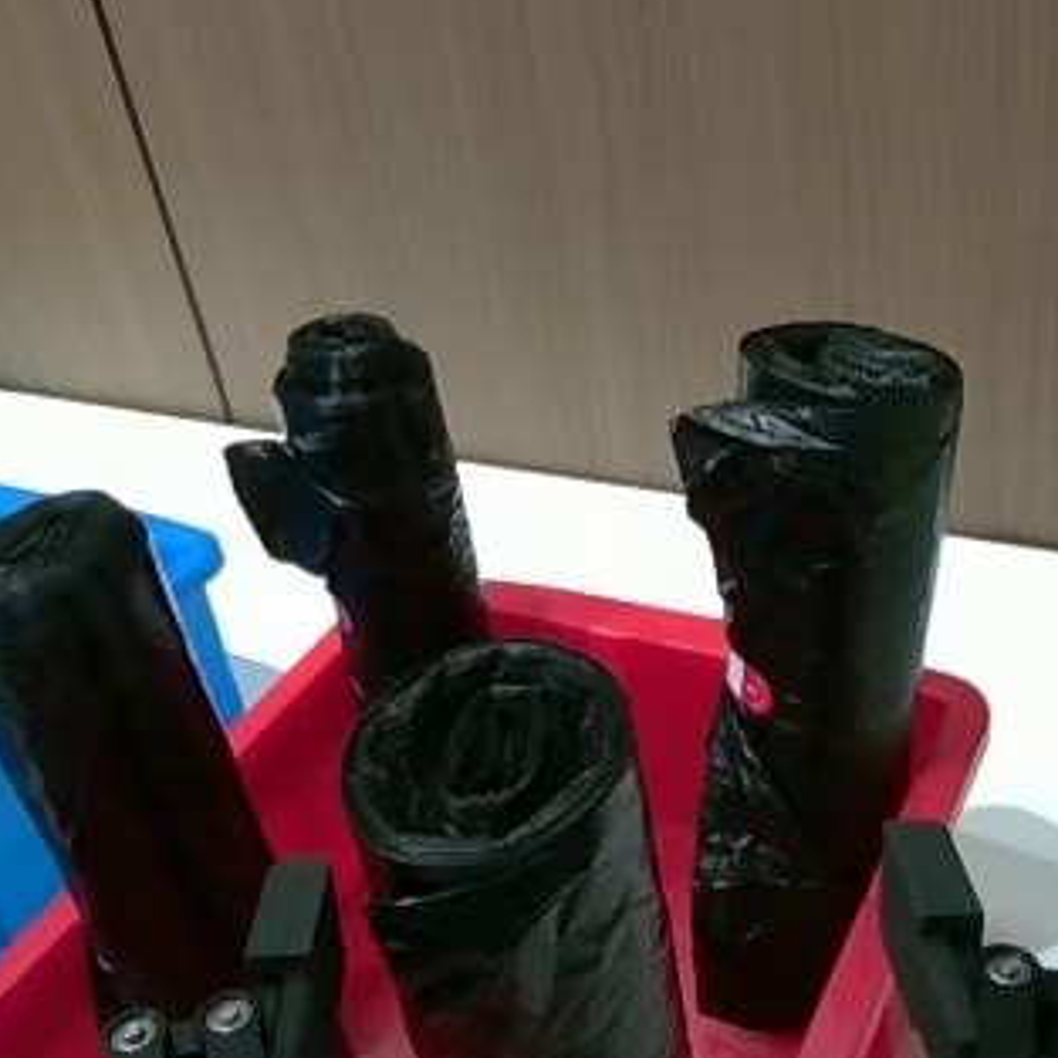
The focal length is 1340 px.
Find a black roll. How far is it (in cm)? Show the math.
Pixel: (491, 772)
Edges: (376, 932), (655, 881)
Span in the image = sqrt((655 - 376)^2 + (932 - 881)^2) = 284 px
Real span ≈ 4.0 cm
Depth = focal length * real span / span in the image = 1340 * 4.0 / 284 = 18.9 cm
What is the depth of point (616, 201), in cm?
49.8
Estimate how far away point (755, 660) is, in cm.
29.3
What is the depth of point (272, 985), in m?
0.146
